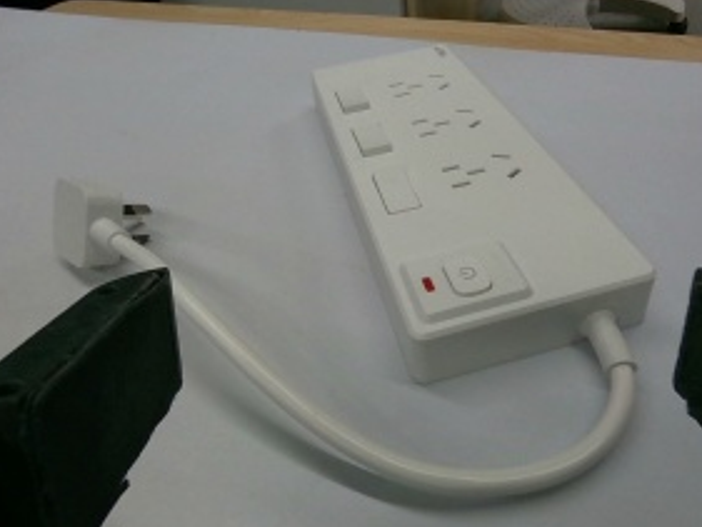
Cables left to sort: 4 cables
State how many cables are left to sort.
There are 4 cables left to sort.

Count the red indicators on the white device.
There is one red indicator.

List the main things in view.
Power strip, cord, plug, pale surface, dark gripper jaws

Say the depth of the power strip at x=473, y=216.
Around 8.1 inches.

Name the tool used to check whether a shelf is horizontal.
A spirit level

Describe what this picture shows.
A white power strip with a short, thick cord and plug lies on a pale surface between two dark gripper jaws.

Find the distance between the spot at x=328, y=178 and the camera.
Around 11.1 inches.

